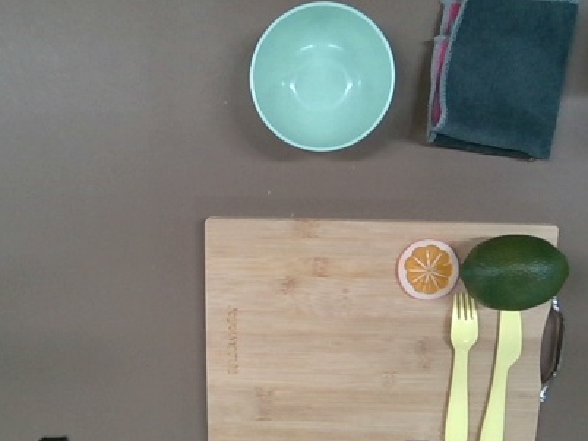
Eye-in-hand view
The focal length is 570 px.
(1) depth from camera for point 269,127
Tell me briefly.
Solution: The camera sees point 269,127 at a depth of 48.9 centimeters.
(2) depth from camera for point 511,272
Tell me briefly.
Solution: The camera sees point 511,272 at a depth of 47.9 centimeters.
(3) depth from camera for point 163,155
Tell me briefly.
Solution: The camera sees point 163,155 at a depth of 54.5 centimeters.
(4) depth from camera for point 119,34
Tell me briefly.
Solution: The camera sees point 119,34 at a depth of 53.1 centimeters.
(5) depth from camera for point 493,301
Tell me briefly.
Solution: The camera sees point 493,301 at a depth of 49.2 centimeters.
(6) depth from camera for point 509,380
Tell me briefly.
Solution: The camera sees point 509,380 at a depth of 55.4 centimeters.
